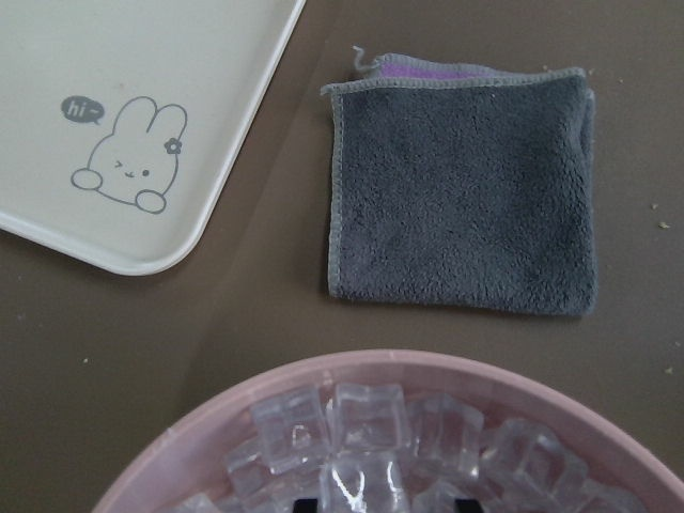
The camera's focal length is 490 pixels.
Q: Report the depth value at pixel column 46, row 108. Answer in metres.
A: about 0.291 metres
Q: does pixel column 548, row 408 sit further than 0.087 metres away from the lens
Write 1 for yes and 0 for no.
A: 1
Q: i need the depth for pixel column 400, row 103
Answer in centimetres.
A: about 25.5 centimetres
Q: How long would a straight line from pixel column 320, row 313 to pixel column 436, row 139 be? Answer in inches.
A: about 4.1 inches
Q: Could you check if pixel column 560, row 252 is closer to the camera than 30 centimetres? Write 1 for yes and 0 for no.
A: 1
